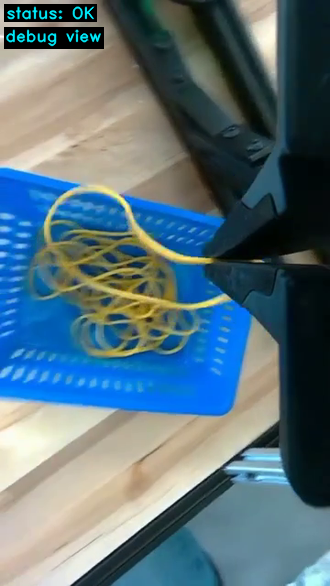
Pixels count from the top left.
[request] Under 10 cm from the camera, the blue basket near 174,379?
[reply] No.
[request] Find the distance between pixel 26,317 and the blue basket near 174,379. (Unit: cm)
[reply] Close to 10.7 cm.
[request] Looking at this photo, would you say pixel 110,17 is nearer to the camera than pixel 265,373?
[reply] Yes.
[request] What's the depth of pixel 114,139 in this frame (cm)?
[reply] 20.8 cm, roughly.
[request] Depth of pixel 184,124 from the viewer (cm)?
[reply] The camera is 19.8 cm from pixel 184,124.
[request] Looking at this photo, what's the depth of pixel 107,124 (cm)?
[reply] Roughly 20.6 cm.
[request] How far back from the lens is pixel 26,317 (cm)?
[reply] It's about 20.0 cm away.
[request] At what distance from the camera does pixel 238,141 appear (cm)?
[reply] About 17.8 cm.
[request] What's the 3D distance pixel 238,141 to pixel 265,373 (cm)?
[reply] The distance is about 18.1 cm.
